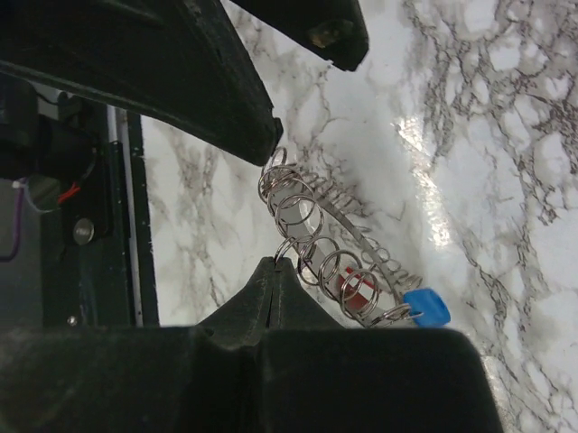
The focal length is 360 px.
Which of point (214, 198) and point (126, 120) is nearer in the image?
point (214, 198)

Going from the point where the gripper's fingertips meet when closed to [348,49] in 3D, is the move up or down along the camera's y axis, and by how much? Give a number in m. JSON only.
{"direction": "up", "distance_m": 0.078}

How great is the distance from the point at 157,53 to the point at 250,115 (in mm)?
23

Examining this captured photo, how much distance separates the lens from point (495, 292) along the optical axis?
0.859ft

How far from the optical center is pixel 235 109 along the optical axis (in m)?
0.077

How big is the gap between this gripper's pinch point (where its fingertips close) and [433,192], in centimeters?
18.7

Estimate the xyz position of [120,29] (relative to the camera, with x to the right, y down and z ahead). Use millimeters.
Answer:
(-36, -40, 74)

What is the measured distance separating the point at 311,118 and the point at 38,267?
372 mm

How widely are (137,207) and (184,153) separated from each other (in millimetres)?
83

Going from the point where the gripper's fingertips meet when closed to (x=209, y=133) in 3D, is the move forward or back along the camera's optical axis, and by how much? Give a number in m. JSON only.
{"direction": "back", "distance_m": 0.064}

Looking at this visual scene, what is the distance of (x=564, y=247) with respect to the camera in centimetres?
25.1

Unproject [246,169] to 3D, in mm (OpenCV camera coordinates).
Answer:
(-44, -48, 348)

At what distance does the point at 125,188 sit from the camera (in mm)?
406

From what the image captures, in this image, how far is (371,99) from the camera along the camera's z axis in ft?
1.032

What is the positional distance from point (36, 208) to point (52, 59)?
0.446 metres

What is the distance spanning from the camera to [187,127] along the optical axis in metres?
0.086

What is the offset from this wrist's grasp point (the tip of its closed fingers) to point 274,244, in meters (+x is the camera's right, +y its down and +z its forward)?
(-0.010, 0.004, 0.179)

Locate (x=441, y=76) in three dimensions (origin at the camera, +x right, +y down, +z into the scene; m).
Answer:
(0.126, -0.120, 0.296)

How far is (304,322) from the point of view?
81 mm

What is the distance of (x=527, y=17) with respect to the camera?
28.0 centimetres

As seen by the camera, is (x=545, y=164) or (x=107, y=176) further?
(x=107, y=176)

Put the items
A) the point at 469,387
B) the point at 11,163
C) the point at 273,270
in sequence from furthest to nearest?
the point at 11,163 → the point at 273,270 → the point at 469,387

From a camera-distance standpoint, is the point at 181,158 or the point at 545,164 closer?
the point at 545,164

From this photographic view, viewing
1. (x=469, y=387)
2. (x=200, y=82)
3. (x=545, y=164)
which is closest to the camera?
(x=469, y=387)

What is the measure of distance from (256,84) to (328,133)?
0.256 metres

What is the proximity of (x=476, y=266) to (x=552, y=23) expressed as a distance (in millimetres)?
199

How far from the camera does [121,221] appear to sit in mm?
393
